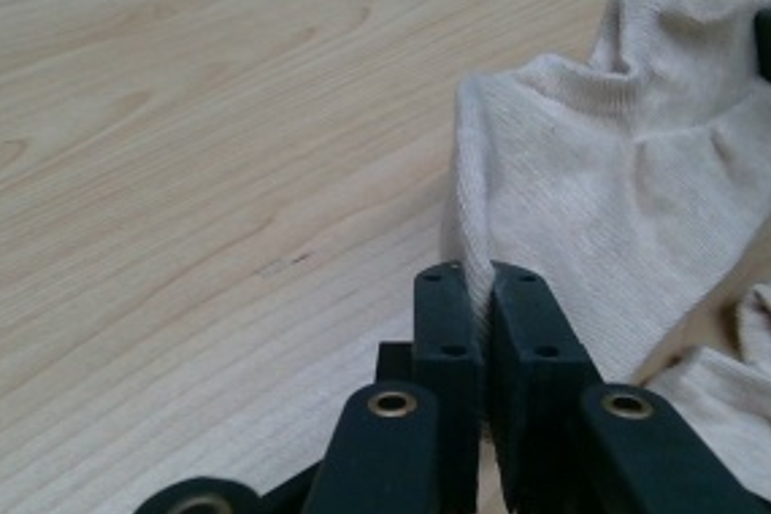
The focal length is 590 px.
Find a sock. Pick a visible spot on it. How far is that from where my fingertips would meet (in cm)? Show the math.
Where the fingertips would meet: pixel (466, 318), depth ≈ 11.4 cm
Sock: pixel (634, 150), depth ≈ 16.3 cm
Ahead = object depth - fingertip depth = 16.3 - 11.4 = 4.9 cm
Right of the fingertips ≈ 5.1 cm
Down from the fingertips ≈ -4.3 cm
Distance = √(ahead² + right² + down²) = √(4.9² + 5.1² + (-4.3)²) = 8.3 cm
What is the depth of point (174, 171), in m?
0.216
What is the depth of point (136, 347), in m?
0.169
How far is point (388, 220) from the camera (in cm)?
20.6
